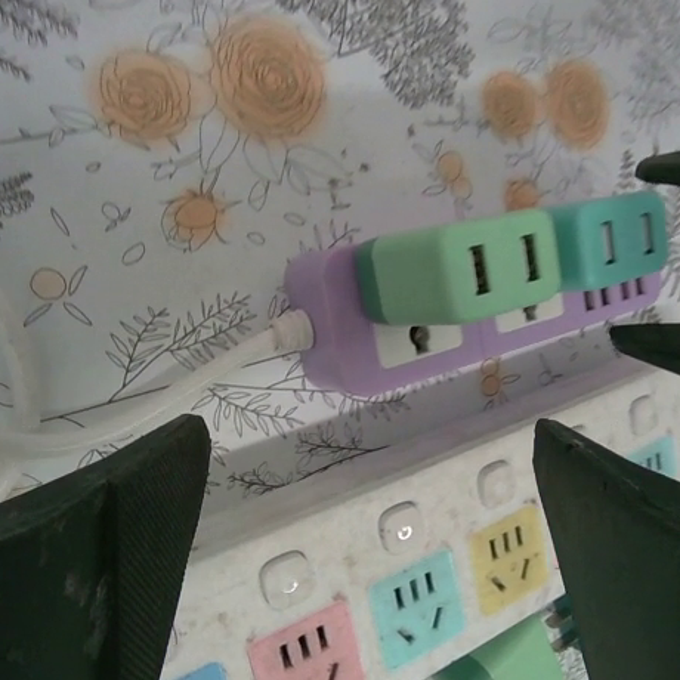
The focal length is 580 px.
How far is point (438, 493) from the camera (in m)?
0.201
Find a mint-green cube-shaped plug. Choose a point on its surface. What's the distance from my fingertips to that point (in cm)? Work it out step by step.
Where the fingertips would meet: at (368, 429), depth: about 14.9 cm
Mint-green cube-shaped plug: at (476, 269), depth: about 14.7 cm
Ahead = object depth - fingertip depth = 14.7 - 14.9 = -0.2 cm
Right of the fingertips: about 2.7 cm
Down from the fingertips: about -4.1 cm
Straight-line distance = sqrt(ahead^2 + right^2 + down^2) = sqrt((-0.2)^2 + 2.7^2 + (-4.1)^2) = 4.9 cm
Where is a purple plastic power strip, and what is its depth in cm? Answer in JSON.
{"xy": [348, 361], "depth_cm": 18.3}
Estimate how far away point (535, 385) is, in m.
0.260
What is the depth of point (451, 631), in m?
0.207
